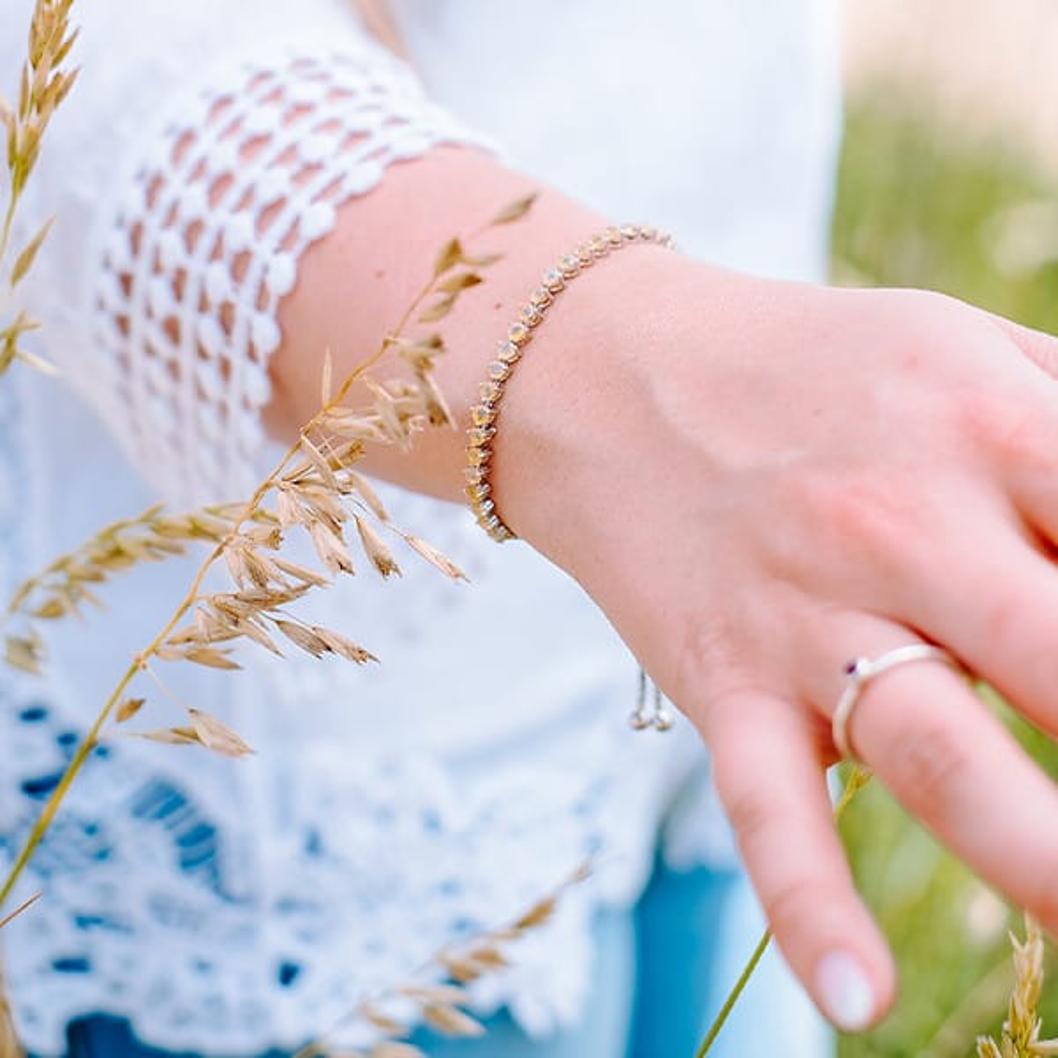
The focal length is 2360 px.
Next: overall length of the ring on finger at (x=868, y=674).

~1.9 cm

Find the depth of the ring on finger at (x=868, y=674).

~34.9 cm

